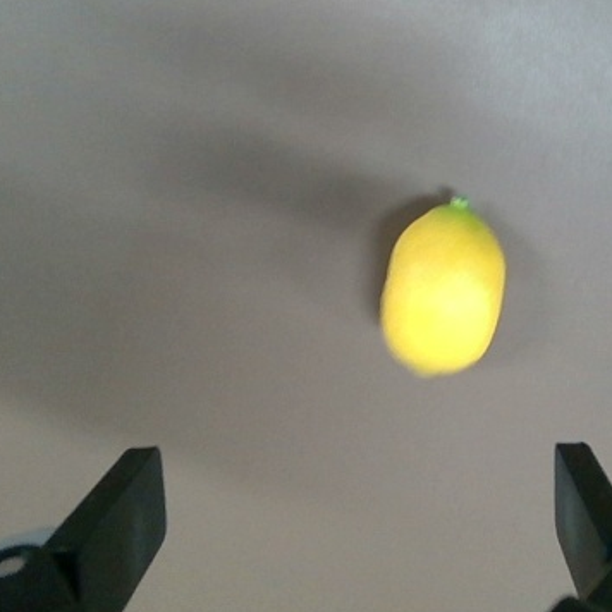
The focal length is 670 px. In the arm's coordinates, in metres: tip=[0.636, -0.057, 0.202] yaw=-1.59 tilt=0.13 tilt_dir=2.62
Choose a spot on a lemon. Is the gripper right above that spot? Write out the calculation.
Lemon: at (444, 277)
Going straight down, the gripper lands at: (400, 255)
Gap right in the image ≈ 0.021 m
Gap up in the image ≈ -0.007 m
Image right, in the arm's axes = (cos(yaw), sin(yaw)) = (cos(-1.59), sin(-1.59)) = (-0.019, -1.000)
Image up, in the arm's axes = (-sin(yaw), cos(yaw)) = (1.000, -0.019)
Move = gap right × image right + gap up × image up = 0.021 × (-0.019, -1.000) + (-0.007) × (1.000, -0.019) = (-0.007, -0.021) m
Target = tip + move = (0.636, -0.057) + (-0.007, -0.021) = (0.629, -0.078) m
Length of the move = √((-0.007)² + (-0.021)²) = 0.022 m
Lined up (within 0.02 m)? 0.022 ≥ 0.02, so no
